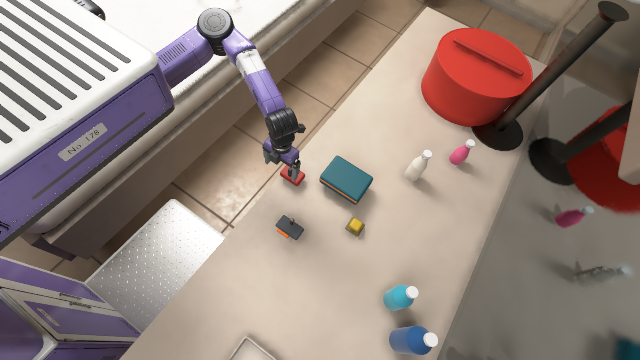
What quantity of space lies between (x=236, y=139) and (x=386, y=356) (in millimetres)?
1734

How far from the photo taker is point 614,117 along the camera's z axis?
928 millimetres

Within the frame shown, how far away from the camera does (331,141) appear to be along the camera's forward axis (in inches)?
55.30

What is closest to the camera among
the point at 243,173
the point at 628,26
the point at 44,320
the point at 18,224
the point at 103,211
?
the point at 18,224

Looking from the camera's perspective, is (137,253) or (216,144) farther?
(216,144)

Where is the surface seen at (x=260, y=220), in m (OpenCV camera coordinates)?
(-0.226, 0.154, 1.201)

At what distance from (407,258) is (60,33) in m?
1.17

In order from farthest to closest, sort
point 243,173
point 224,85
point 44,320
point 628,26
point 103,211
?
point 243,173 → point 224,85 → point 103,211 → point 628,26 → point 44,320

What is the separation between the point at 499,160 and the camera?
1456 mm

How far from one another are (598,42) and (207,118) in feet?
6.51

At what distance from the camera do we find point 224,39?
89.8 centimetres

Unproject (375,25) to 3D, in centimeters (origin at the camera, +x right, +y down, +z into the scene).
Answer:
(53.7, -149.5, 305.3)

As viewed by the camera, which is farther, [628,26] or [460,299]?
[628,26]

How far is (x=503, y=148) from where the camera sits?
147.8 centimetres

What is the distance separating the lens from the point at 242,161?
2.21 metres

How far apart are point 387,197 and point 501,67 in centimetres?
80.4

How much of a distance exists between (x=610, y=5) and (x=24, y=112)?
5.117 ft

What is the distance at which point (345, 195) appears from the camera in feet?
3.98

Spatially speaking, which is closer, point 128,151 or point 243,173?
point 128,151

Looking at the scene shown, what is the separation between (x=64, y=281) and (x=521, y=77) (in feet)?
7.11

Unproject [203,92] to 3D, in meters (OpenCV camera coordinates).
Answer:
(-0.646, -0.486, 1.751)

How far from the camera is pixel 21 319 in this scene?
2.707 feet

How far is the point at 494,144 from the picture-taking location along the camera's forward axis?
4.861 ft
